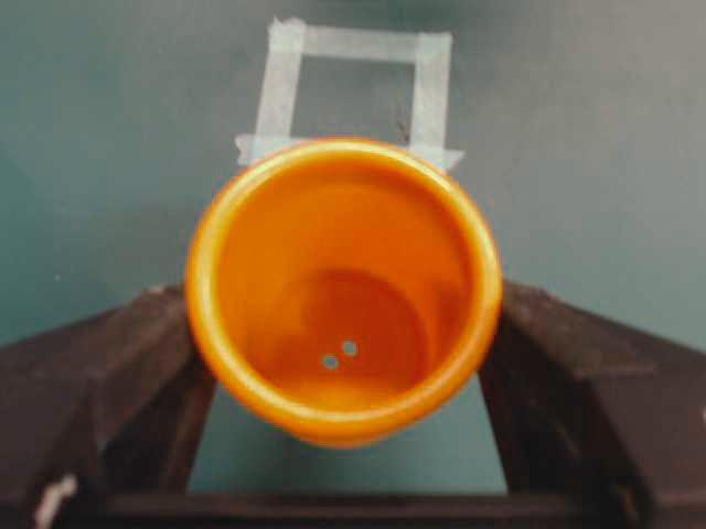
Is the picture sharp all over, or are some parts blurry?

The image is somewhat soft overall, and the dark gripper parts near the bottom are noticeably blurry.

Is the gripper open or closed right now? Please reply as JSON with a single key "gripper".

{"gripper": "open"}

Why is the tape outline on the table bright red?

It isn't red; the tape is whitish.

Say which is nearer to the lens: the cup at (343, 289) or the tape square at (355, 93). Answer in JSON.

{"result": "cup"}

